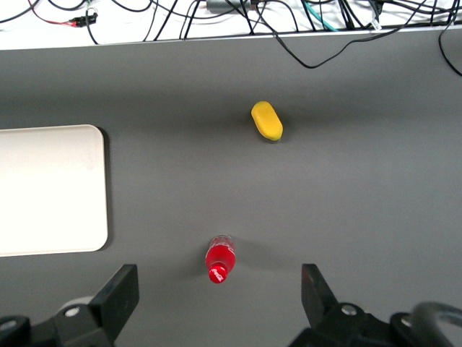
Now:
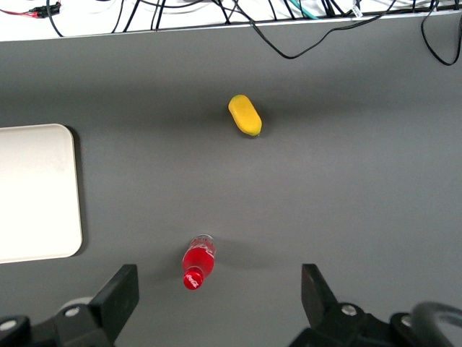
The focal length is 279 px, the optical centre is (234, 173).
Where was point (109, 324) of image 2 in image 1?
on the gripper
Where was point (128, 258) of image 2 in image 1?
[152, 254]
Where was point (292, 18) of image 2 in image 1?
[313, 30]
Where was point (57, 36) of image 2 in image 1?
[92, 44]
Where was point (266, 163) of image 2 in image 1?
[285, 167]
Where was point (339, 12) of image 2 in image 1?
[359, 25]
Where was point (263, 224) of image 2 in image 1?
[281, 226]
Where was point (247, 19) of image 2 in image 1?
[270, 31]
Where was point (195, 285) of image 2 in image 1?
[220, 279]
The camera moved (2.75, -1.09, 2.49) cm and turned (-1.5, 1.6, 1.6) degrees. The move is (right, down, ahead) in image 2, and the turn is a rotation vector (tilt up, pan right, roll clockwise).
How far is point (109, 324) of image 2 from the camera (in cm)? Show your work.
Same point in image 1: it moves with the camera, so can't triangulate
Depth by eye ≈ 10.9 cm
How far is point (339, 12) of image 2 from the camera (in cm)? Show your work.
Same point in image 1: (359, 25)
Lens distortion: small
Corrected for the turn = (359, 25) rotated by (1.5, -1.6, -1.6) degrees = (347, 14)
Disparity in x = 347 - 339 = 8 px, too small to triangulate
Depth by eye ≈ 58.6 cm
